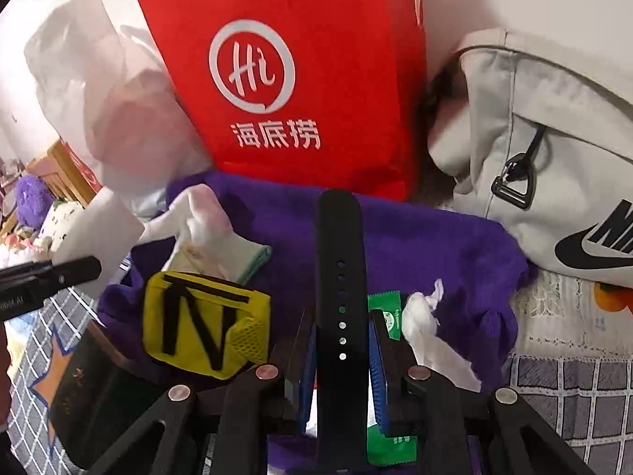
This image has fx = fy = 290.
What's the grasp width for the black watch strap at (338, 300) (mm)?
19 mm.
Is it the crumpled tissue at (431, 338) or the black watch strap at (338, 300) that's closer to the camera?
The black watch strap.
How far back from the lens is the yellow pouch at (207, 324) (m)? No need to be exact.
0.19 m.
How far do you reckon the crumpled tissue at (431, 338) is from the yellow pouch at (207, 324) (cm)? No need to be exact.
16 cm.
